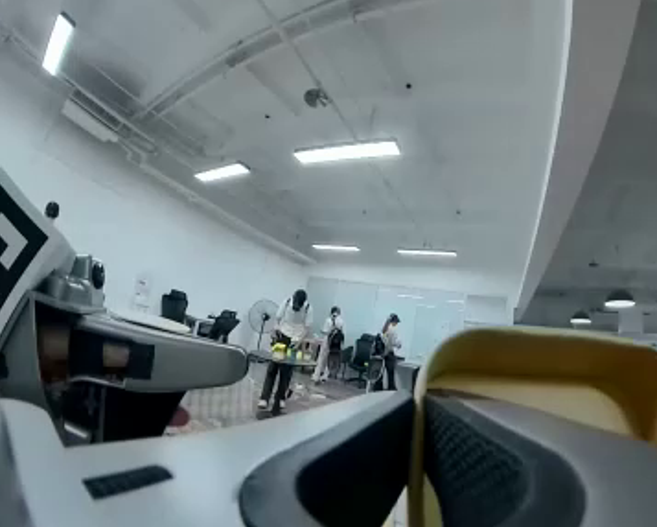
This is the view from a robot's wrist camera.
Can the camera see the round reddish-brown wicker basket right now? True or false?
False.
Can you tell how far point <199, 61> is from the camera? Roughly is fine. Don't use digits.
Two hundred seventy-one centimetres.
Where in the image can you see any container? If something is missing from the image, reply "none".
<595, 378>
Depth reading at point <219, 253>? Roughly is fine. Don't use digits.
Six hundred two centimetres.
